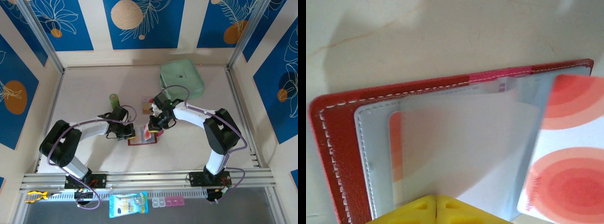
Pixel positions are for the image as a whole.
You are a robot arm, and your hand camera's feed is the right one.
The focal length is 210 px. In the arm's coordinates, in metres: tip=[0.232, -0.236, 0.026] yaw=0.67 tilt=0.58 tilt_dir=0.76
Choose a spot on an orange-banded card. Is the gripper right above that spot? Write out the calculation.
Orange-banded card: pixel (395, 155)
Going straight down, the gripper lands at: (425, 194)
Offset right in the image ≈ -0.016 m
Offset up in the image ≈ 0.030 m
Image right, in the arm's axes = (cos(yaw), sin(yaw)) = (cos(0.67), sin(0.67)) = (0.784, 0.621)
Image up, in the arm's axes = (-sin(yaw), cos(yaw)) = (-0.621, 0.784)
Move = offset right × image right + offset up × image up = -0.016 × (0.784, 0.621) + 0.030 × (-0.621, 0.784) = (-0.031, 0.014) m
Target = tip + move = (0.232, -0.236) + (-0.031, 0.014) = (0.201, -0.222) m
Distance to move = √((-0.031)² + 0.014²) = 0.034 m
Lined up (within 0.02 m)? 0.034 ≥ 0.02, so no
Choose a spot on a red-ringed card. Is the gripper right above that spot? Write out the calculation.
Red-ringed card: pixel (566, 181)
Going straight down, the gripper lands at: (425, 194)
Offset right in the image ≈ 0.070 m
Offset up in the image ≈ -0.004 m
Image right, in the arm's axes = (cos(yaw), sin(yaw)) = (cos(0.67), sin(0.67)) = (0.784, 0.621)
Image up, in the arm's axes = (-sin(yaw), cos(yaw)) = (-0.621, 0.784)
Move = offset right × image right + offset up × image up = 0.070 × (0.784, 0.621) + (-0.004) × (-0.621, 0.784) = (0.057, 0.040) m
Target = tip + move = (0.232, -0.236) + (0.057, 0.040) = (0.289, -0.196) m
Distance to move = √(0.057² + 0.040²) = 0.070 m
Lined up (within 0.02 m)? 0.070 ≥ 0.02, so no
